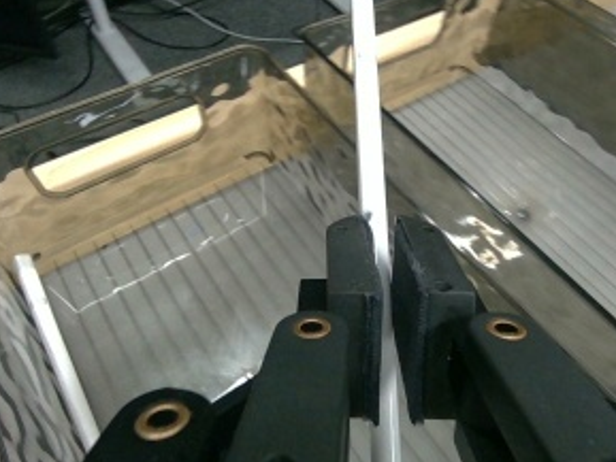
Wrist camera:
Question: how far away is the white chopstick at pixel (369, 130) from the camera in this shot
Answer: 0.119 m.

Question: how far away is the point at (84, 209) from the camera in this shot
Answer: 0.245 m.

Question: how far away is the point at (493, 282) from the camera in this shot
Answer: 0.163 m.

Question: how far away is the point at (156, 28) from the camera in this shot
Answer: 1.492 m.

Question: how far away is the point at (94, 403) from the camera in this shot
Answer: 0.210 m.

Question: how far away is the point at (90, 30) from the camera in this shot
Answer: 1.470 m.

